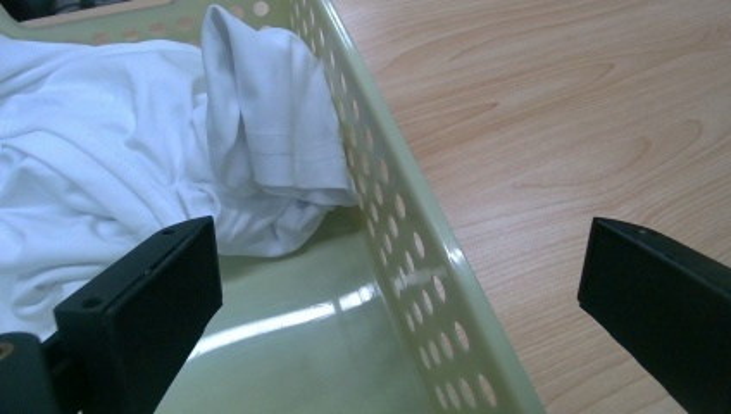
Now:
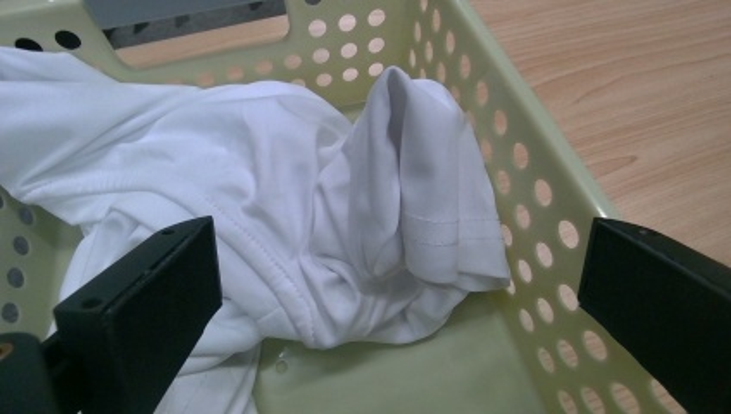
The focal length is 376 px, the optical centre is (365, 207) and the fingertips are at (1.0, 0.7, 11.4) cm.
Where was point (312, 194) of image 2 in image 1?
[187, 129]
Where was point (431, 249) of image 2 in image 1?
[266, 157]
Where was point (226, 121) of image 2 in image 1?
[112, 71]
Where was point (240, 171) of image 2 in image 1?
[123, 112]
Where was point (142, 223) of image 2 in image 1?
[30, 155]
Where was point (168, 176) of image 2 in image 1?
[58, 119]
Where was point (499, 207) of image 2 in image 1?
[344, 134]
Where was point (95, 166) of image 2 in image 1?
out of view
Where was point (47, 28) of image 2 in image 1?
out of view
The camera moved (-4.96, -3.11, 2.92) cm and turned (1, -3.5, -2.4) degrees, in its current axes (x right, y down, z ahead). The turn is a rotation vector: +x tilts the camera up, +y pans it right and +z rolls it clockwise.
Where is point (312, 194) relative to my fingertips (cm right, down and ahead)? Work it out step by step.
Same point in image 1: (187, 129)
Lens distortion: small
Corrected for the turn = (187, 129) rotated by (-1, 3.5, 2.4) degrees = (218, 131)
Shift in x = 218 - 312 = -94 px
Pixels from centre = 218 - 365 = -147 px
Depth = (focal length · move right - pixels from centre · move ahead) / shift = (376 · (-4.96) - (-147) · 2.92) / (-94) = (-1864.96 - (-429.24)) / (-94) = -1435.72 / (-94) = 15.3 cm
Right of the camera = (x - centre x) · depth / focal length = (312 - 365) · 15.3 / 376 = -2.2 cm
Down from the camera = (y - centre y) · depth / focal length = (194 - 207) · 15.3 / 376 = -0.5 cm
From the fingertips = (right, down, depth) - fingertips = (-2.2, -0.5, 15.3) - (1.0, 0.7, 11.4) = (-3.2, -1.2, 3.9) cm
Between the fingers? no
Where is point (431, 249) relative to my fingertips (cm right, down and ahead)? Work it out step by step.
Same point in image 1: (266, 157)
Lens distortion: small
Corrected for the turn = (266, 157) rotated by (-1, 3.5, 2.4) degrees = (292, 161)
Shift in x = 292 - 431 = -139 px
Pixels from centre = 292 - 365 = -73 px
Depth = (focal length · move right - pixels from centre · move ahead) / shift = (376 · (-4.96) - (-73) · 2.92) / (-139) = (-1864.96 - (-213.16)) / (-139) = -1651.8 / (-139) = 11.9 cm
Right of the camera = (x - centre x) · depth / focal length = (431 - 365) · 11.9 / 376 = 2.1 cm
Down from the camera = (y - centre y) · depth / focal length = (249 - 207) · 11.9 / 376 = 1.3 cm
From the fingertips = (right, down, depth) - fingertips = (2.1, 1.3, 11.9) - (1.0, 0.7, 11.4) = (1.1, 0.6, 0.5) cm
Between the fingers? yes
